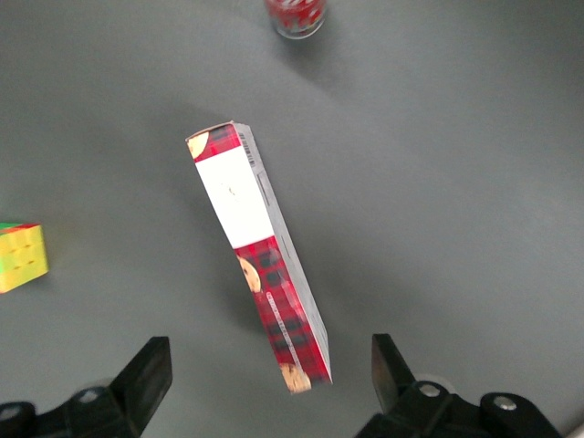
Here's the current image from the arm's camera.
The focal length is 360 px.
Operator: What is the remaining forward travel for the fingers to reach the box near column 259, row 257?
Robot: Around 114 mm
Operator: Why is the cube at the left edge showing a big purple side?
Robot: The cube's big visible side is actually yellow, not purple.
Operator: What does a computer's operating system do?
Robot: It manages the computer's hardware and lets other programs run on it.
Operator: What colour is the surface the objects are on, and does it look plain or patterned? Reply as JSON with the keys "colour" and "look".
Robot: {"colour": "grey", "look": "plain"}
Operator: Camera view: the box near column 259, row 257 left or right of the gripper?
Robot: Left
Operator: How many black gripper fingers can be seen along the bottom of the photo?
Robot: Two fingers
